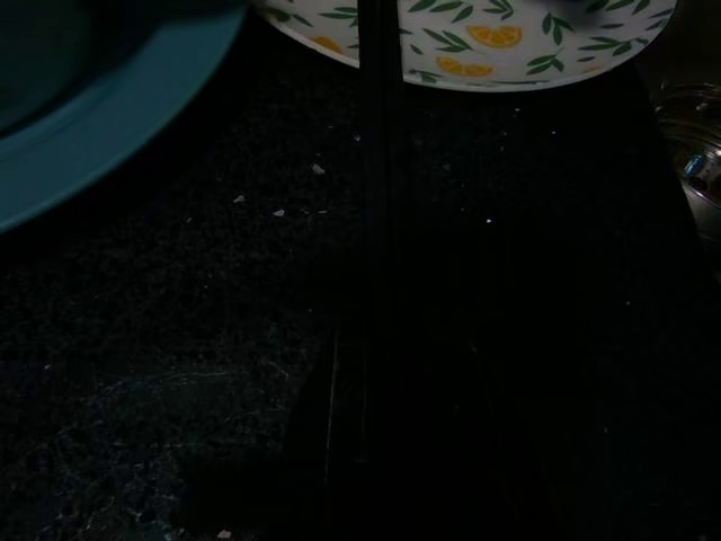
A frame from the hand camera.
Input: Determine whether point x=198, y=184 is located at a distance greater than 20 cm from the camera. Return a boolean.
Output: False
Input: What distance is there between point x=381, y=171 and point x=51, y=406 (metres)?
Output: About 0.103 m.
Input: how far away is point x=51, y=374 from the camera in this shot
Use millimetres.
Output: About 112 mm.
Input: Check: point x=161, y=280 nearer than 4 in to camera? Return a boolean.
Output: False
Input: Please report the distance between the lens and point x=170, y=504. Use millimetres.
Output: About 106 mm.
